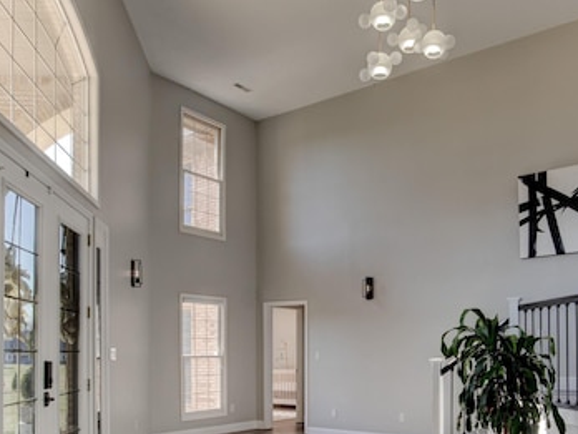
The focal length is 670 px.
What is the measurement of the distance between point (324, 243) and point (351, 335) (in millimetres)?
1323

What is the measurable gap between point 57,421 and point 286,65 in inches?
199

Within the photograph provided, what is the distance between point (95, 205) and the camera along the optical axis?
19.7 ft

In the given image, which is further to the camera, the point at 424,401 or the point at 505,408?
the point at 424,401

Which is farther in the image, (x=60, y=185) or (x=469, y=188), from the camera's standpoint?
(x=469, y=188)

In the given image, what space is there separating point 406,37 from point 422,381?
184 inches

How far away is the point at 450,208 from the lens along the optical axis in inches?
307

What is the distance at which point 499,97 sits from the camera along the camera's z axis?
24.7 ft

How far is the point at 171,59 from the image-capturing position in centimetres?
822

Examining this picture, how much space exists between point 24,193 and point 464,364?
11.3 ft

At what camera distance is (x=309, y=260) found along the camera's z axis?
30.6ft

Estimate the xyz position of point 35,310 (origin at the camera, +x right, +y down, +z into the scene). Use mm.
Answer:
(-1660, 616, 4484)

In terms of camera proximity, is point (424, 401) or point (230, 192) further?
point (230, 192)

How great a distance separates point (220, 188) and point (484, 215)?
3902 millimetres

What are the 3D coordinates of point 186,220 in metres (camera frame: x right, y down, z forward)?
(-1.37, 0.05, 9.12)

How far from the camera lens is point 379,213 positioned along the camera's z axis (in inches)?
336

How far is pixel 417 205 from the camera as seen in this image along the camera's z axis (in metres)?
8.14

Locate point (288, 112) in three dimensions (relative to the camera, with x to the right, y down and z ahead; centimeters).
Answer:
(0, -153, 986)

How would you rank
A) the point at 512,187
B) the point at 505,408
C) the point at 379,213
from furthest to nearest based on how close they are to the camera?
the point at 379,213 → the point at 512,187 → the point at 505,408

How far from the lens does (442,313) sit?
770 cm

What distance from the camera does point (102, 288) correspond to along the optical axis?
619cm

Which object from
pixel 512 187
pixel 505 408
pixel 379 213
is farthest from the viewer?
pixel 379 213

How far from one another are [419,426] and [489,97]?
3.95m
